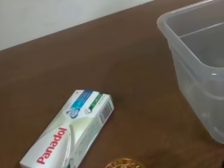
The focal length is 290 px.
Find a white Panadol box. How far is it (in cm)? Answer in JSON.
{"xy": [68, 138], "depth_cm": 30.5}
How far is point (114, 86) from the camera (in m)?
0.407
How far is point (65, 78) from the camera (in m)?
0.461
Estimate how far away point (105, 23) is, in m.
0.593
